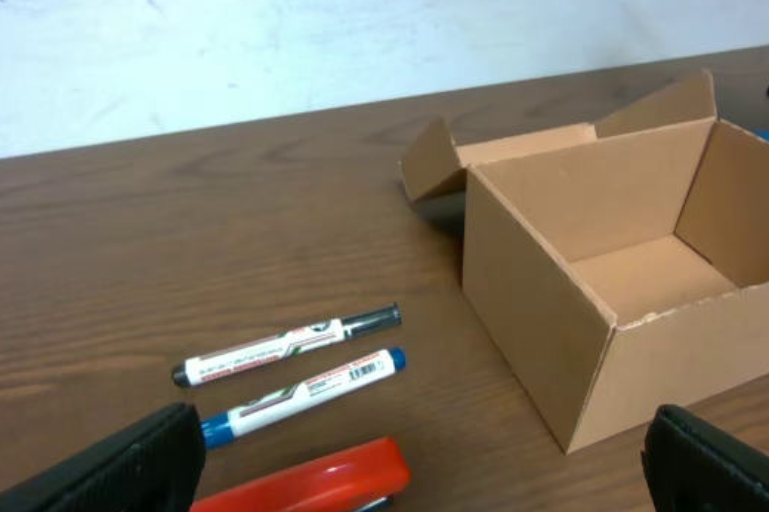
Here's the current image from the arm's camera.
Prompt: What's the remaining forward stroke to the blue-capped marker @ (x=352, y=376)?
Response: 14.6 centimeters

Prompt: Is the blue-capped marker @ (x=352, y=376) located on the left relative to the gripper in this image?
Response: yes

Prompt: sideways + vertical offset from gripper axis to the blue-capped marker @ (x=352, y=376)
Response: left: 3.8 centimeters, down: 10.7 centimeters

